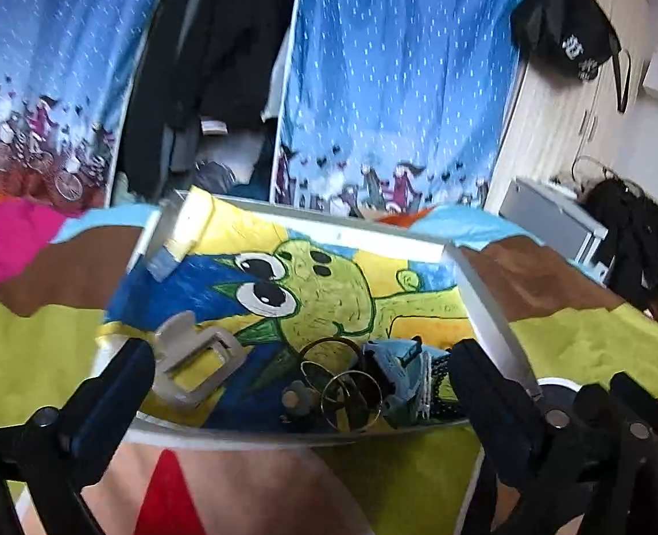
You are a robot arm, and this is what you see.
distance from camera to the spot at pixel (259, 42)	76.3 centimeters
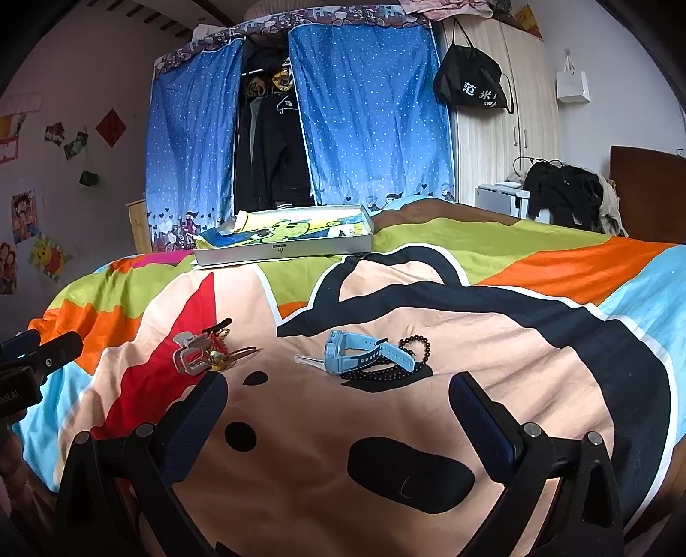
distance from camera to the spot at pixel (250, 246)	44.4 centimeters
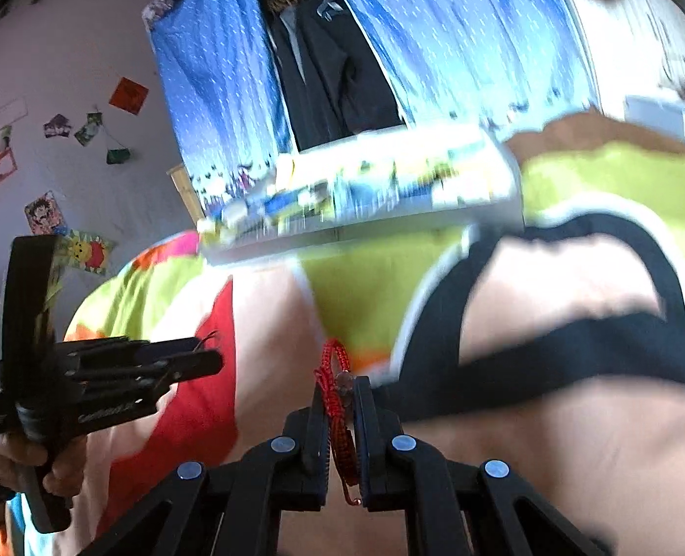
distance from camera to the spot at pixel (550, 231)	21.7 centimeters
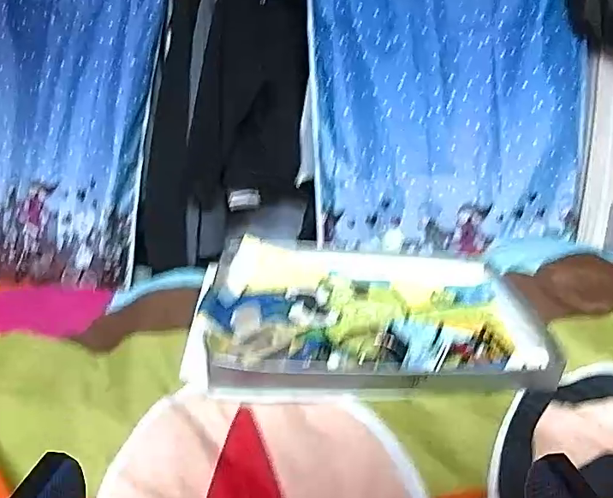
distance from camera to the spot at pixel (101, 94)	110.9 centimeters
